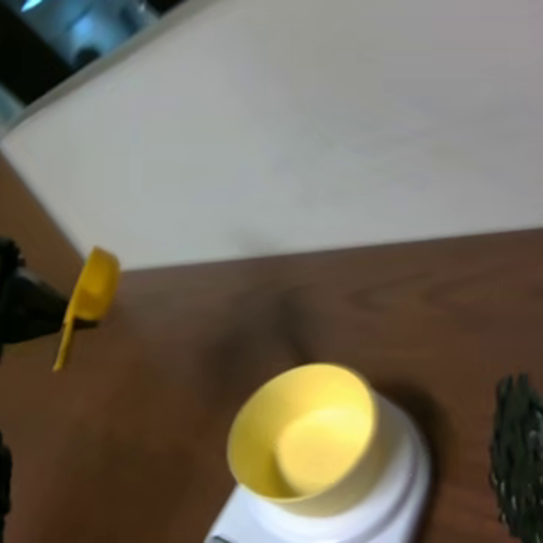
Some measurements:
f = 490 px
How far is it, along the gripper's heading, from the fingertips to the bright-yellow plastic scoop seen at <95, 287>, in m? 0.298 m
does the gripper need to shift right to line up with the bright-yellow plastic scoop seen at <95, 287>
True or false? false
